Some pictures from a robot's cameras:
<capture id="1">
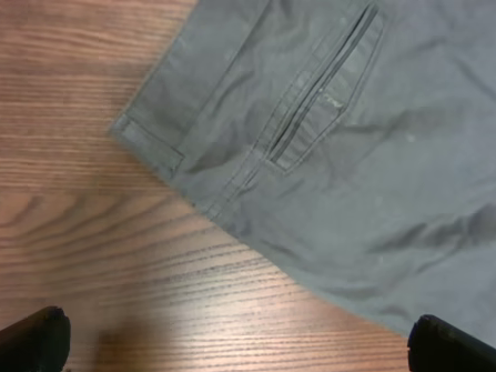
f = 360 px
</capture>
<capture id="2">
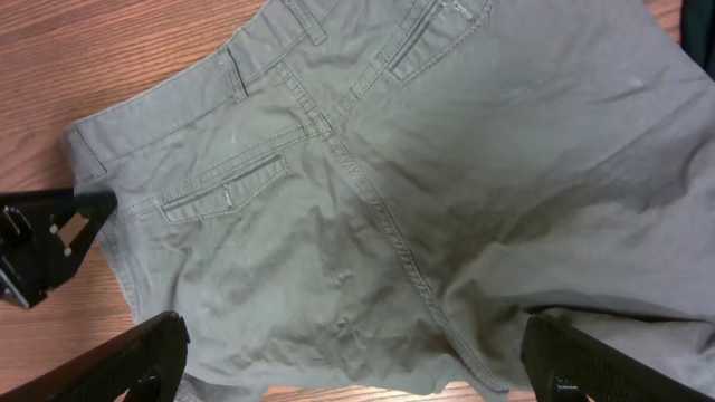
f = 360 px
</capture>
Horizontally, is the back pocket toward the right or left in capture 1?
right
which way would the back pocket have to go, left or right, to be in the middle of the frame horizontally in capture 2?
right
